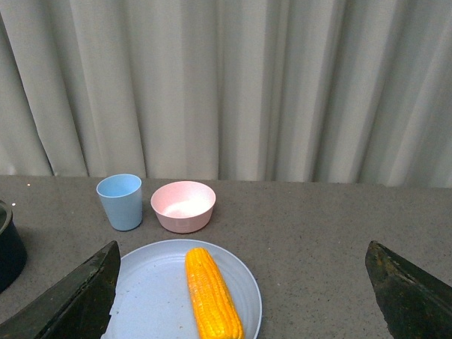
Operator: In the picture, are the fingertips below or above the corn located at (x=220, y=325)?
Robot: Above
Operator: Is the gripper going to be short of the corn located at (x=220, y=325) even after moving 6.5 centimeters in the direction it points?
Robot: Yes
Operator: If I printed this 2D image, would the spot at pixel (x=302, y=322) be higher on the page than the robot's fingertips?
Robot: No
